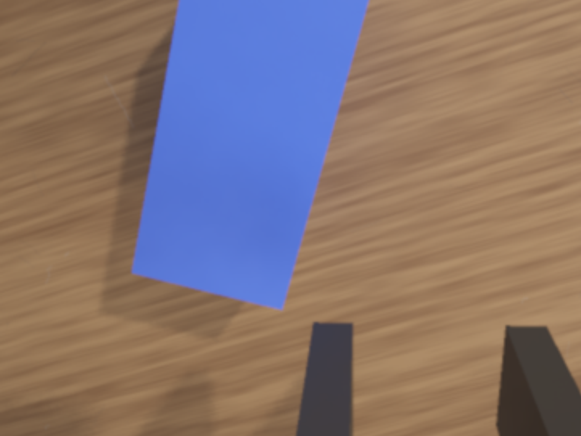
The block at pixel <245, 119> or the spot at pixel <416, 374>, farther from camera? The spot at pixel <416, 374>.
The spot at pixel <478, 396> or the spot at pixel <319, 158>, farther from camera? The spot at pixel <478, 396>.
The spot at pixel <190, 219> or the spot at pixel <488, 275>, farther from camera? The spot at pixel <488, 275>.
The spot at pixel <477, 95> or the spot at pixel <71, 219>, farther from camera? The spot at pixel <71, 219>.
